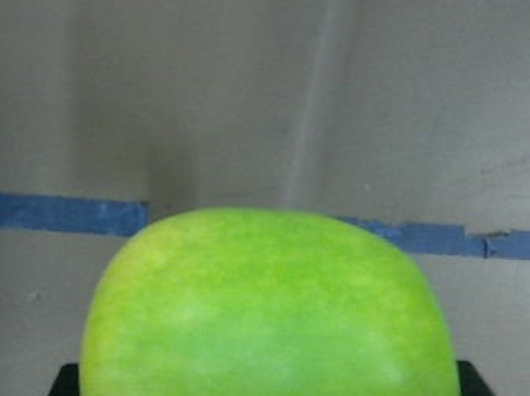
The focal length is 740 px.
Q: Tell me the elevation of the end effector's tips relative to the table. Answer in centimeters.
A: I'd estimate 5.2 centimetres.
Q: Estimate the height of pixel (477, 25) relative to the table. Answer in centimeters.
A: It's 0.0 centimetres up.
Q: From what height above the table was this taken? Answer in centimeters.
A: It's 18.2 centimetres up.
